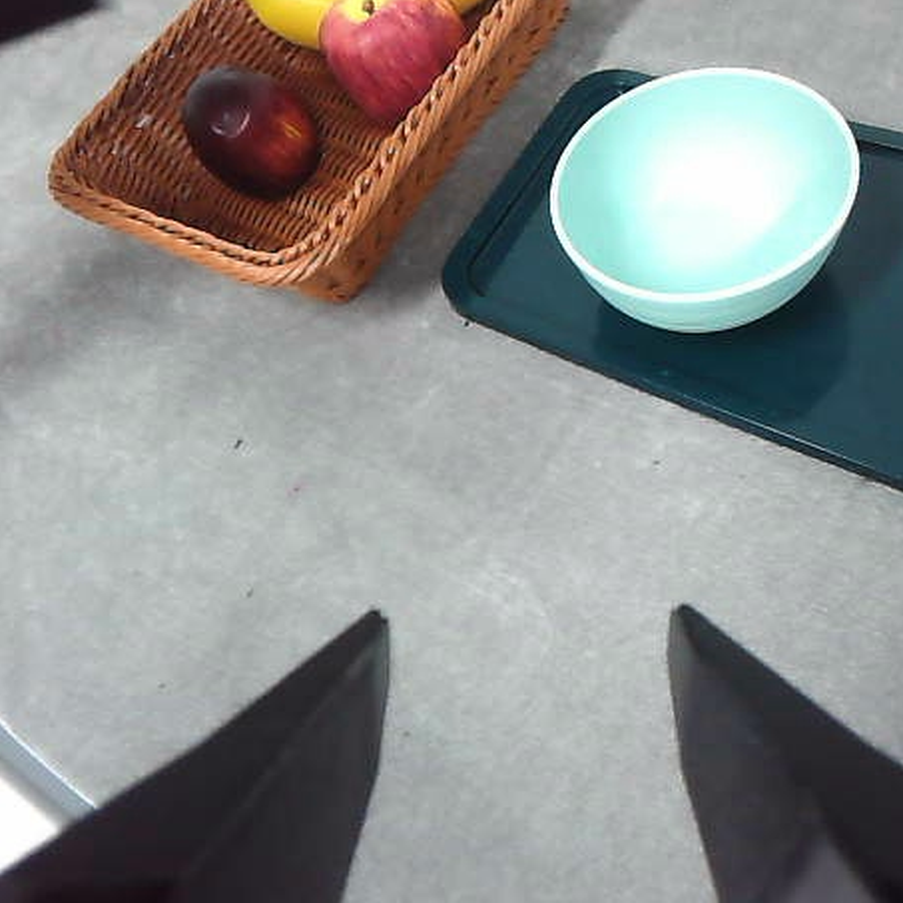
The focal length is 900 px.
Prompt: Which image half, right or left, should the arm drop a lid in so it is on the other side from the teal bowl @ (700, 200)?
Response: Left

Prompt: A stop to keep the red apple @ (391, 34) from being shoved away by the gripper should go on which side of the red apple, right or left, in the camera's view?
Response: Left

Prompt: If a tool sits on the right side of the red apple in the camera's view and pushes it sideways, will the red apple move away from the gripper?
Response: Yes

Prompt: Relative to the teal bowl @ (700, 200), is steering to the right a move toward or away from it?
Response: Toward

